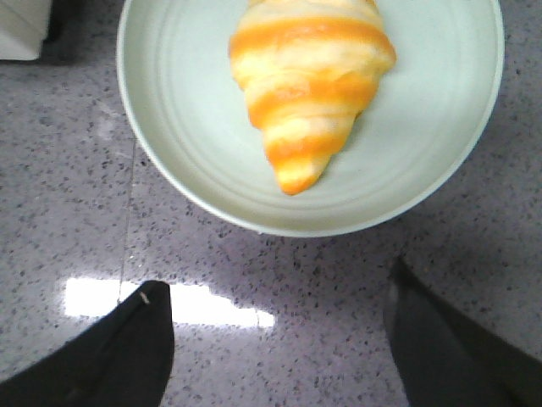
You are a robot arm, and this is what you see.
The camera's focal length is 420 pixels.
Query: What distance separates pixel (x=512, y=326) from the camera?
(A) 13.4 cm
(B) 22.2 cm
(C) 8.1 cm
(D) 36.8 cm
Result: (B) 22.2 cm
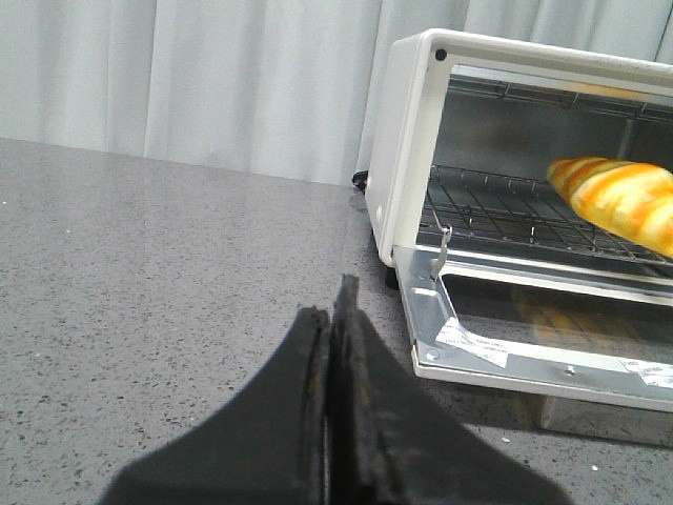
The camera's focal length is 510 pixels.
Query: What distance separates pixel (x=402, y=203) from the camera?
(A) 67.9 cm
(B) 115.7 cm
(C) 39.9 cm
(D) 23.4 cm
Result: (C) 39.9 cm
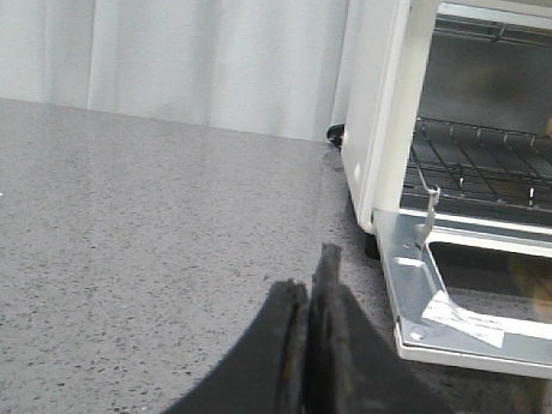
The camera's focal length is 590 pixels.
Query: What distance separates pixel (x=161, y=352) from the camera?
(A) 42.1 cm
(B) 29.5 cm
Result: (B) 29.5 cm
